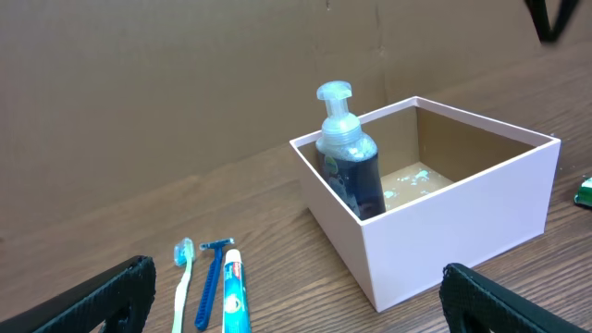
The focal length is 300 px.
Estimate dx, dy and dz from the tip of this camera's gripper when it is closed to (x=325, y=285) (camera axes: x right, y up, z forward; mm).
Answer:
(28, -84, 205)

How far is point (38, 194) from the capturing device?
55.2 centimetres

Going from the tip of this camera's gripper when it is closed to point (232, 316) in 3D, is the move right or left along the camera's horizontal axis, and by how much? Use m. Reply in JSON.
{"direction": "left", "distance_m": 0.058}

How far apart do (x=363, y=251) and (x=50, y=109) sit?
1.843 ft

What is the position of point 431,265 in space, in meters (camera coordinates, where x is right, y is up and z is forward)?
(0.114, -0.084, 0.256)

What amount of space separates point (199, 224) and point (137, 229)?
11.7 cm

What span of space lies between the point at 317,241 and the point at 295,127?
323 mm

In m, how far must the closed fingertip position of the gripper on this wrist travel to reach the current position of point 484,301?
0.052

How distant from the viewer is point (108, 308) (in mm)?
73

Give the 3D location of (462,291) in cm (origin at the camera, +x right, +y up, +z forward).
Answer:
(4.6, -3.5, 8.4)

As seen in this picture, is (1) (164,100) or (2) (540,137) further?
(1) (164,100)

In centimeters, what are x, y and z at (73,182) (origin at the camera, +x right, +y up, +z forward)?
(-42.2, -2.9, 55.9)

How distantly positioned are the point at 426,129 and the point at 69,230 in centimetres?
62.2

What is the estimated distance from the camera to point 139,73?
1.675ft

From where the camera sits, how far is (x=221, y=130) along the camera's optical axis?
59.0 cm

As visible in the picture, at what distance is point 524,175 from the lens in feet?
0.806

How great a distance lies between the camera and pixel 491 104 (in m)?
0.551

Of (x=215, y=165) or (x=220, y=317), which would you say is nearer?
(x=220, y=317)

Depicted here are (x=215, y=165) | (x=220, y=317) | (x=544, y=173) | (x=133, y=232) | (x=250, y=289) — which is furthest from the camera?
(x=215, y=165)

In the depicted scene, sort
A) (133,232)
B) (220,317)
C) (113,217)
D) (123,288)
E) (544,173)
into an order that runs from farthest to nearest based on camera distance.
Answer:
(113,217)
(133,232)
(220,317)
(544,173)
(123,288)

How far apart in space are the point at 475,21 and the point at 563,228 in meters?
0.523

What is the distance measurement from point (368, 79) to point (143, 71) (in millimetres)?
429

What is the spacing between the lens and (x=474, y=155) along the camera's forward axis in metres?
0.339

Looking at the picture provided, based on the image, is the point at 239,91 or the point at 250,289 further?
the point at 239,91

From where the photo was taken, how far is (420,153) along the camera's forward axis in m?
0.433

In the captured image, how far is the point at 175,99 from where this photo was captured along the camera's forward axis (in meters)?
0.544

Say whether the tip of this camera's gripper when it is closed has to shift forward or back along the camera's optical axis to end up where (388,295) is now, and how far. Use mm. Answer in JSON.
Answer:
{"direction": "forward", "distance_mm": 159}
